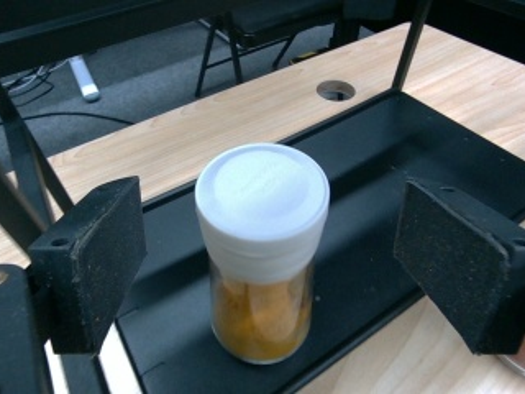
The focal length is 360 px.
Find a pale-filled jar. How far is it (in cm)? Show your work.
Pixel: (263, 186)
Opposite edges: (209, 253), (314, 253)
Size in the image = 314 - 209 = 105 px
True size: about 4.6 cm
Depth = focal length * true size / size in the image = 360 * 4.6 / 105 = 15.8 cm
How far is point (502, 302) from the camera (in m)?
0.070
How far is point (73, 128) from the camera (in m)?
1.466
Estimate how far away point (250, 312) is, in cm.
18.2
